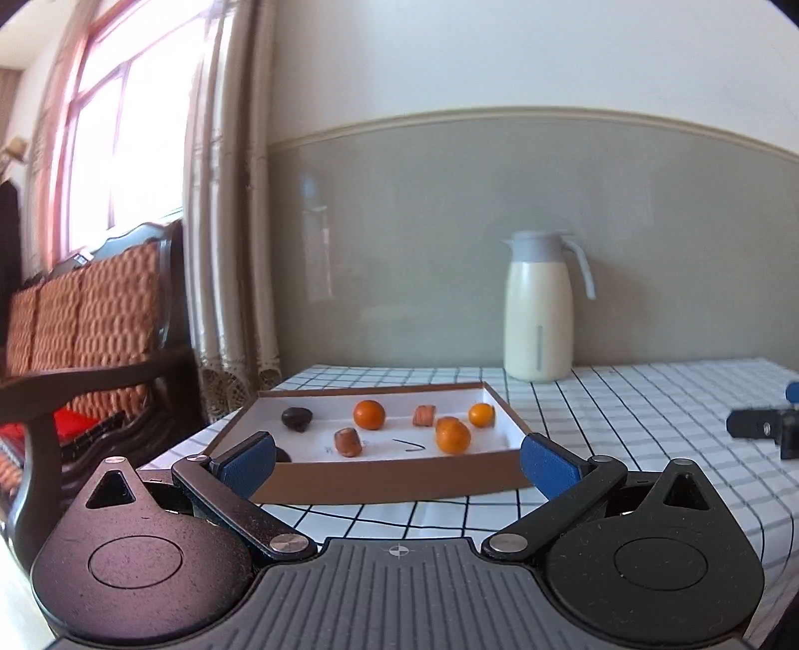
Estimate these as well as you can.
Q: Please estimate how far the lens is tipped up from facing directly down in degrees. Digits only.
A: 81
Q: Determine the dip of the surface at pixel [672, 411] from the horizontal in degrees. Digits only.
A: 0
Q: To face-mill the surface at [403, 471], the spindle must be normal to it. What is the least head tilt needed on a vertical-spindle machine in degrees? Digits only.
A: 90
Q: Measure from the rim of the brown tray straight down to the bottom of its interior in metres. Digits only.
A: 0.043
